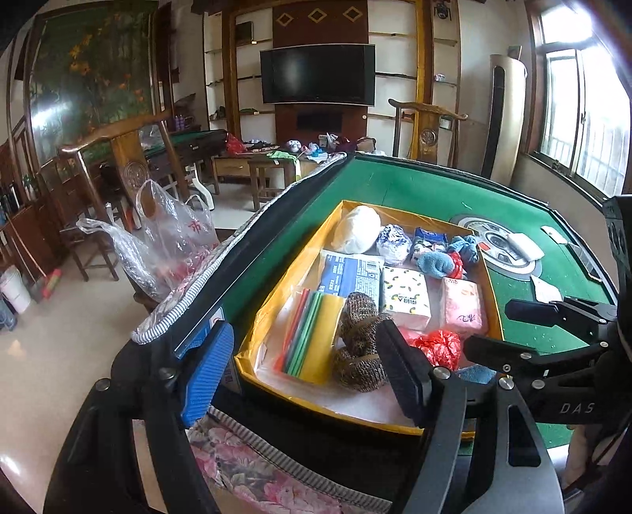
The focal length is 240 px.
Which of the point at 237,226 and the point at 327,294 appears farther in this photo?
the point at 237,226

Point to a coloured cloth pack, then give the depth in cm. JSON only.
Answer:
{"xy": [312, 336], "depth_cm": 18.9}

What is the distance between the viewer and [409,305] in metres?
0.221

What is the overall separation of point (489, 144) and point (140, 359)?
2.423 metres

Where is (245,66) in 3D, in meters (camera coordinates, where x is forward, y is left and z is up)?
(2.121, 0.688, 2.262)

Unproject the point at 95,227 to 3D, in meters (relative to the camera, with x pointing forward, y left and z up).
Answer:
(0.448, 0.530, 0.085)

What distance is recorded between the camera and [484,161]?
62.57 inches

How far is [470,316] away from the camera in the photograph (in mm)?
202

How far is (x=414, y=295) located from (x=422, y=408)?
0.609ft

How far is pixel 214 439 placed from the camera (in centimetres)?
13.5

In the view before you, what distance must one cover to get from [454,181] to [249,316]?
72.0cm

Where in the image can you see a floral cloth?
(253,475)

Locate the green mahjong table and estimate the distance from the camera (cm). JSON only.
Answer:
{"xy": [435, 190], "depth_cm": 55.4}

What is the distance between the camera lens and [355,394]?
173mm

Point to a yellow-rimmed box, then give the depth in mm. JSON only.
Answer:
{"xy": [288, 276], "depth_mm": 239}

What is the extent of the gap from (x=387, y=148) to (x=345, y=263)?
2.422 m

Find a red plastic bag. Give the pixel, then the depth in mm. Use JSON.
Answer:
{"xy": [439, 346], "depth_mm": 167}

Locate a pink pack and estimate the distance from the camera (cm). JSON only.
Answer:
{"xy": [462, 307], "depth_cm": 21.2}

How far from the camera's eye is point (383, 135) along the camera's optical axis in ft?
7.112

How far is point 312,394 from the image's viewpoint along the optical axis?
0.173m

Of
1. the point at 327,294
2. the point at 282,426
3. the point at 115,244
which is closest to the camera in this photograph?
the point at 282,426

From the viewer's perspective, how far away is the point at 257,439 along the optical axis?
135 millimetres

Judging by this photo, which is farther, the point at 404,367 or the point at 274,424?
the point at 274,424
